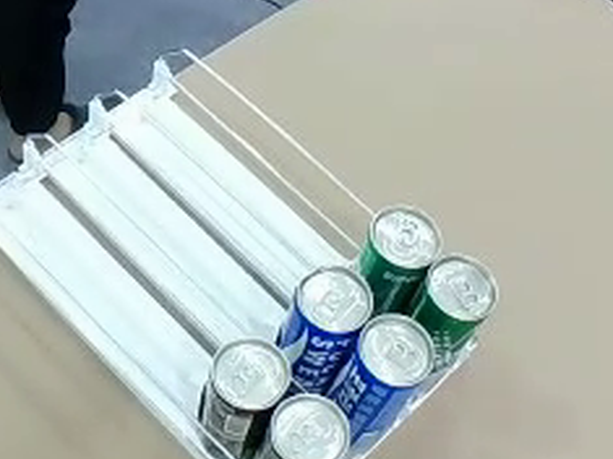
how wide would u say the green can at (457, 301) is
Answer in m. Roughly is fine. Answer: 0.05 m
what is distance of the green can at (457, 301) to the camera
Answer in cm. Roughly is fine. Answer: 62 cm
